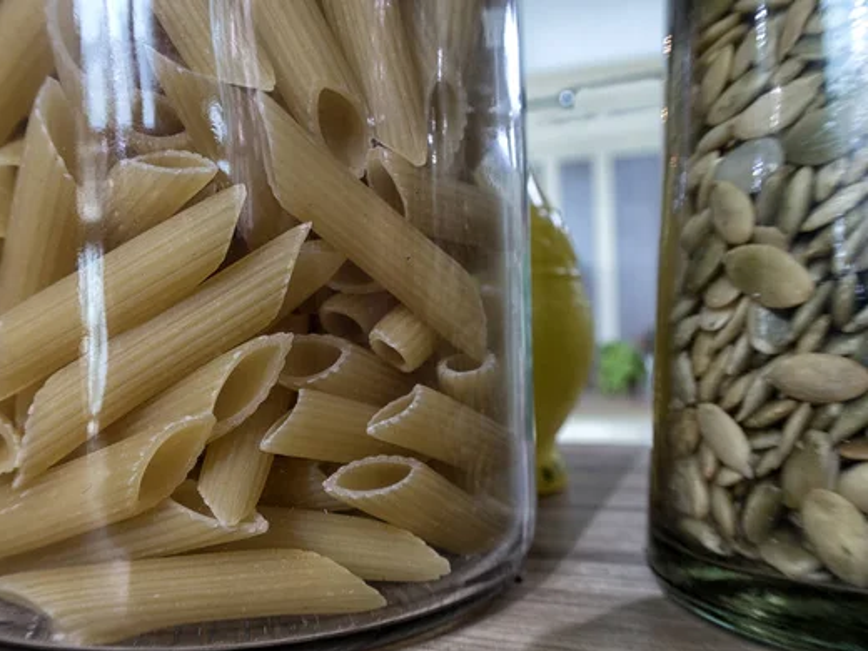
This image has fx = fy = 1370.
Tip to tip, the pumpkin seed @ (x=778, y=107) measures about 0.014 m.
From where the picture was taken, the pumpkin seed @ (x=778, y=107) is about 0.185 m away.
